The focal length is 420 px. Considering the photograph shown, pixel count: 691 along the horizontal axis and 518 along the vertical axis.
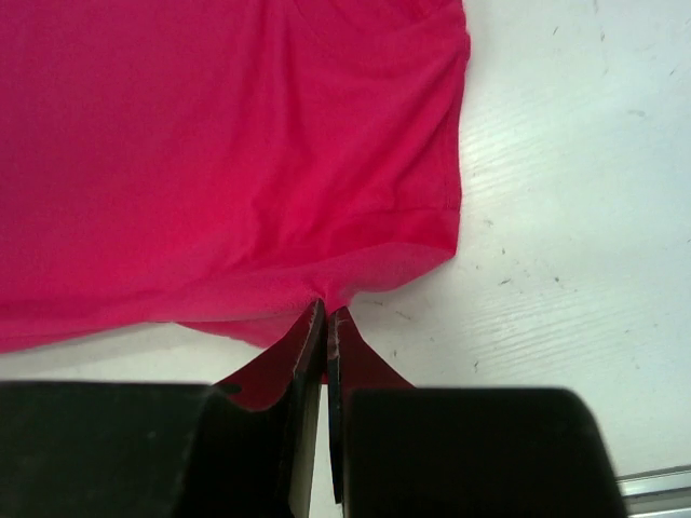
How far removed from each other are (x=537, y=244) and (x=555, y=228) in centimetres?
1.4

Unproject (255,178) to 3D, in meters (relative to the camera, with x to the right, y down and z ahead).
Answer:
(-0.061, -0.058, 0.284)

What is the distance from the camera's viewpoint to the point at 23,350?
1.165ft

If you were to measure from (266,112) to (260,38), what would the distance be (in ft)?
0.16

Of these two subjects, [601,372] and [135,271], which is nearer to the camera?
[601,372]

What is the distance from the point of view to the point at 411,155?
9.90 inches

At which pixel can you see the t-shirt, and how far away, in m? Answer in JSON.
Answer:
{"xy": [217, 162], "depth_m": 0.295}

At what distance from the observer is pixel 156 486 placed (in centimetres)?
2.9

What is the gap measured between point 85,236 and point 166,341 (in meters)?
0.10

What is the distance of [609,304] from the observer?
247 mm

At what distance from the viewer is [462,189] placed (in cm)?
26.4

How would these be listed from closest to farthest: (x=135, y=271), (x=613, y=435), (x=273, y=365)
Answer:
(x=273, y=365) → (x=613, y=435) → (x=135, y=271)

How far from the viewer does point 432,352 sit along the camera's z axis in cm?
27.3

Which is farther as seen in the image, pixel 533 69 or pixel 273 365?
pixel 533 69

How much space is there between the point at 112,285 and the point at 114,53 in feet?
0.57

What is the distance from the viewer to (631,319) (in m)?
0.24

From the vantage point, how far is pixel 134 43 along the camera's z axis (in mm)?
307

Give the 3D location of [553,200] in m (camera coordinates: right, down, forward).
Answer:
(0.125, -0.039, 0.252)
